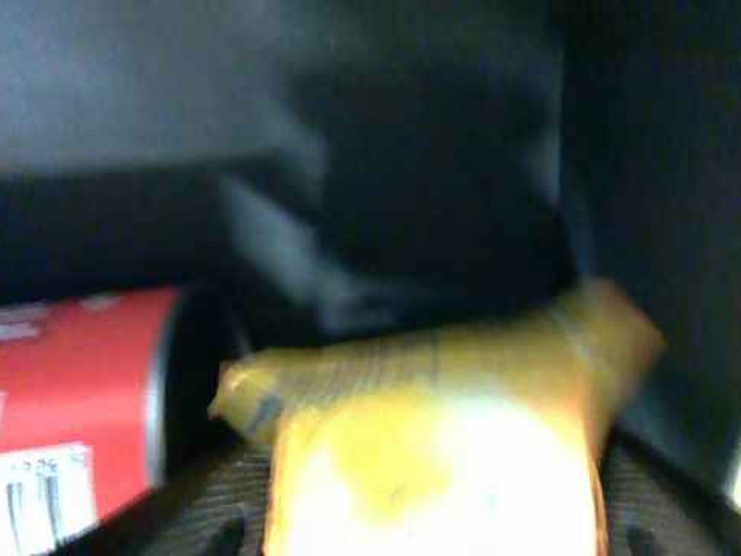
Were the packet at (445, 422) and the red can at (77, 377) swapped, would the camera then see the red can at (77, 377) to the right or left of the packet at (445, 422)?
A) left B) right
B) right
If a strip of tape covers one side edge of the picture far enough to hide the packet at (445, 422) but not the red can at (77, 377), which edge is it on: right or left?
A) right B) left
A) right
